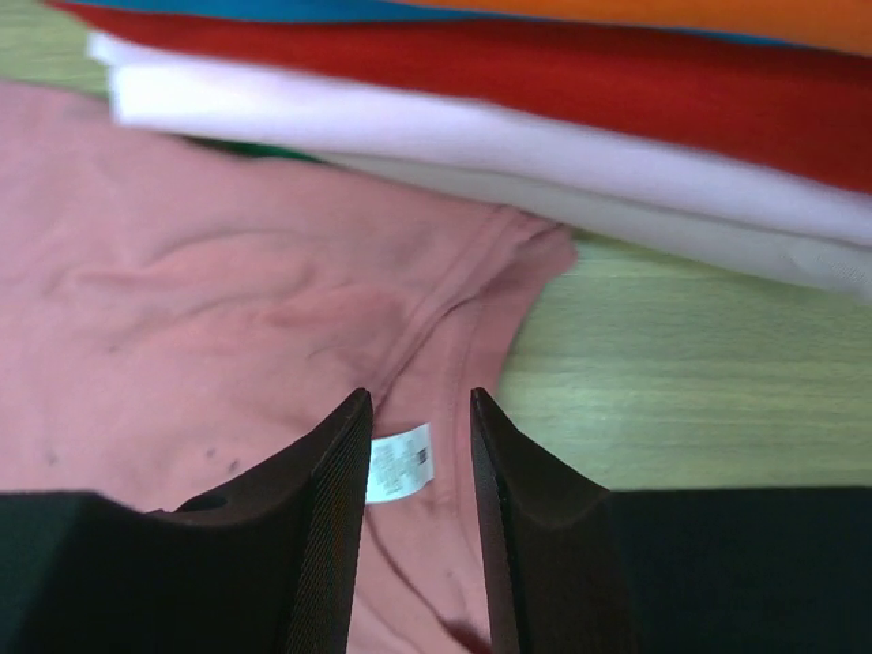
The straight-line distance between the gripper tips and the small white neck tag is 3.0 inches.
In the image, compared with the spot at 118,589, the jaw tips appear higher.
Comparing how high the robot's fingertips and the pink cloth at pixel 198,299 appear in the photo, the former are lower.
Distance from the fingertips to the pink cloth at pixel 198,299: 4.5 inches.
